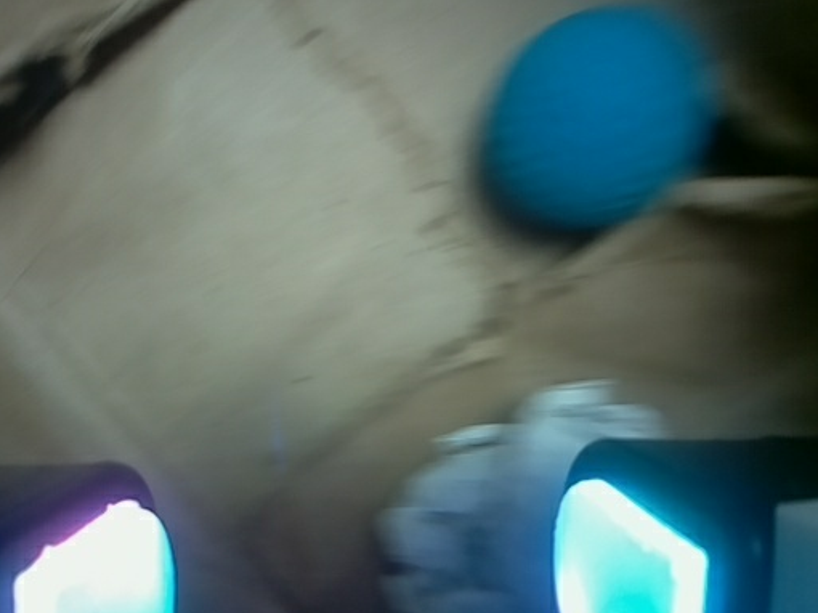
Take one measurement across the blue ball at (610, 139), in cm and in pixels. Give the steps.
Real span ≈ 3.7 cm
Opposite edges: (535, 38), (654, 198)
Span in the image = √((654 − 535)² + (198 − 38)²) = 199 px
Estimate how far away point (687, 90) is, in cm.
8.8
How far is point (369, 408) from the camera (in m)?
0.124
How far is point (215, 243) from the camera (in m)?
0.123
